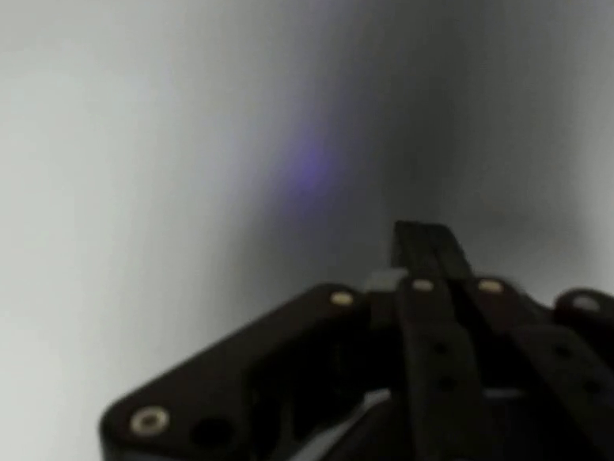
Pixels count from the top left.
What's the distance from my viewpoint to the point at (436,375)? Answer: about 0.091 metres
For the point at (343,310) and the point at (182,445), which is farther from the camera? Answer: the point at (343,310)
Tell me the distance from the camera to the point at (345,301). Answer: about 0.119 metres
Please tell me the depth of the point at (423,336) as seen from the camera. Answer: about 0.102 metres
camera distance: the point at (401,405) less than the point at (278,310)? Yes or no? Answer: yes
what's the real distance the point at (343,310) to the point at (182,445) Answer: about 0.043 metres
